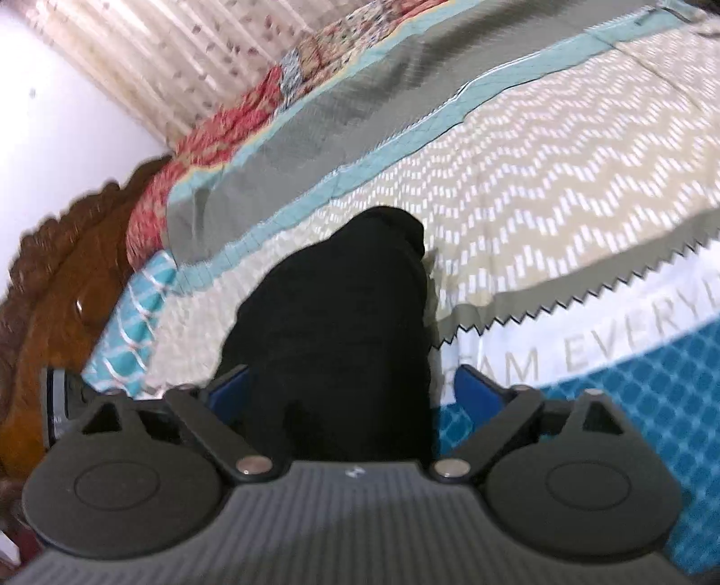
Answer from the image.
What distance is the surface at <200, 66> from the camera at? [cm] 115.9
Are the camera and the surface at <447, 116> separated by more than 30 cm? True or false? True
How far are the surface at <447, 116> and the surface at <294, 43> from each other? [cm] 105.3
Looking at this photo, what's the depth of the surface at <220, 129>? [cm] 110.2
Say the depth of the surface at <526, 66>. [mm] 353
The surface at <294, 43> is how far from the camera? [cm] 107.8
